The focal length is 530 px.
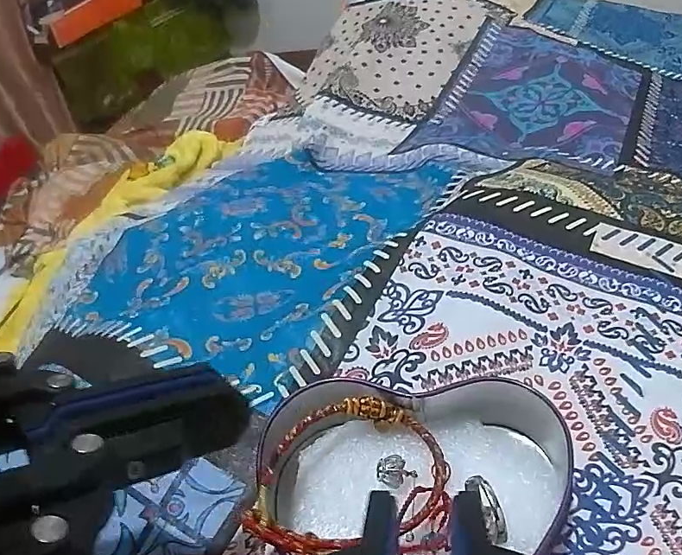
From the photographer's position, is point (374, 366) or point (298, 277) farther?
point (298, 277)

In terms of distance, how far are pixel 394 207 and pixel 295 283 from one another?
8.9 cm

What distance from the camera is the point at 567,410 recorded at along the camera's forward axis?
0.639ft

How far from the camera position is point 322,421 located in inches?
6.95

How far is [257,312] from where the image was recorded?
28.1cm

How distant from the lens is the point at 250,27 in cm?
171.8

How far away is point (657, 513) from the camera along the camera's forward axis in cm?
15.2

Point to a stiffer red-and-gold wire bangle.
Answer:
(345, 411)

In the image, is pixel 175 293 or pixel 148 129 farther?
pixel 148 129

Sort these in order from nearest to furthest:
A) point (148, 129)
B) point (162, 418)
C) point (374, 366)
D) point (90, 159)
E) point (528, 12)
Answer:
point (162, 418) → point (374, 366) → point (528, 12) → point (90, 159) → point (148, 129)

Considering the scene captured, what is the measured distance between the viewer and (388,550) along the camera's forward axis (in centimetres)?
9.2

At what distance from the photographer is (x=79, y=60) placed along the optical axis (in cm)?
150.1

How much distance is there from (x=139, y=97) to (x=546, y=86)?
113.8 cm

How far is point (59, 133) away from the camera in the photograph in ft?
5.589

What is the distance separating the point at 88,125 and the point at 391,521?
6.437ft

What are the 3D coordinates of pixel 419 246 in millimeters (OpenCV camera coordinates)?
(39, -16, 270)

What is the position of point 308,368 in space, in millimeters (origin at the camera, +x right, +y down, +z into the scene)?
(-15, 40, 236)

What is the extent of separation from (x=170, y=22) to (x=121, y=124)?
55.3 centimetres
